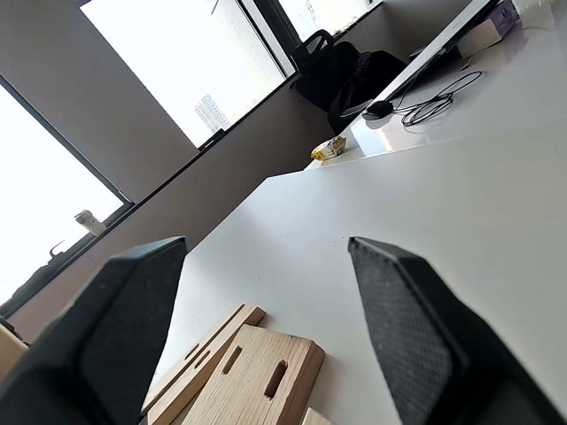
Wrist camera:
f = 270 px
The image puts the point at (82, 165) at a depth of 1.4 meters.
The distance from the camera to the point at (105, 133) is 1.3 meters.
From the point at (27, 104) to the point at (229, 276) it is 1.4 meters.
Depth-wise, of the point at (27, 104) and the point at (236, 295), the nearer is the point at (236, 295).
The segment joining the point at (84, 226) and the point at (105, 133) has a length of 0.5 meters.
Out of the point at (364, 283) and the point at (84, 226), the one further from the camera is the point at (84, 226).
Seen from the camera, the point at (229, 276) lies at a depth of 0.6 meters.
The distance separating the point at (364, 283) and the point at (82, 165) is roughly 1.7 meters.
